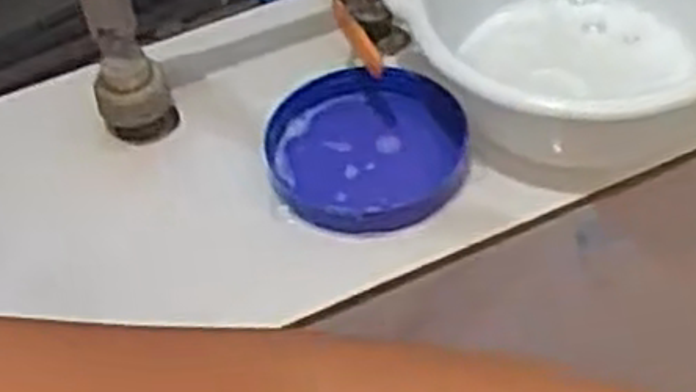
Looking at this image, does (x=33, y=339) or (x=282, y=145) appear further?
(x=282, y=145)

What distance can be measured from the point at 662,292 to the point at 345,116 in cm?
26.6

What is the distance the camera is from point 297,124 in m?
0.718

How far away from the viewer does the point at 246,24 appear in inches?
31.11

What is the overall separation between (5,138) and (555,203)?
1.164 ft

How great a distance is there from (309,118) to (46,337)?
42.2 centimetres

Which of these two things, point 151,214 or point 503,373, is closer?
point 503,373

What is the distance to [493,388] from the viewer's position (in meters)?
0.345

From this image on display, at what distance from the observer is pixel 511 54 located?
747 mm

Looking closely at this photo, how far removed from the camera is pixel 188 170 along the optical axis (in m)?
0.739

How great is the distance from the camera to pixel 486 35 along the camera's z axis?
2.458 ft

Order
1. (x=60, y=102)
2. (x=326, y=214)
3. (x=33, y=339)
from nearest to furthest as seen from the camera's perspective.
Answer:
(x=33, y=339)
(x=326, y=214)
(x=60, y=102)

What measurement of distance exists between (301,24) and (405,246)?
0.202 metres

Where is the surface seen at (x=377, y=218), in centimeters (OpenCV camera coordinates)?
(1.6, 1.3, 64.8)

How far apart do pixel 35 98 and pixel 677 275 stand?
0.450 m

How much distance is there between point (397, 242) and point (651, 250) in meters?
0.218

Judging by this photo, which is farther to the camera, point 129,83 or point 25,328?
point 129,83

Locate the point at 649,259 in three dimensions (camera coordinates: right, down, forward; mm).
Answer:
(208, 44, 789)

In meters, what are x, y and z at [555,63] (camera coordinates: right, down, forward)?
(0.137, -0.087, 0.748)

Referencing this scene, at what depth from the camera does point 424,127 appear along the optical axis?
707 mm

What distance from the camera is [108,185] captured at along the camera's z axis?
750mm

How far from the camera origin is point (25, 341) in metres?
0.306

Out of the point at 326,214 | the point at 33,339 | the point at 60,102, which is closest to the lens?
the point at 33,339
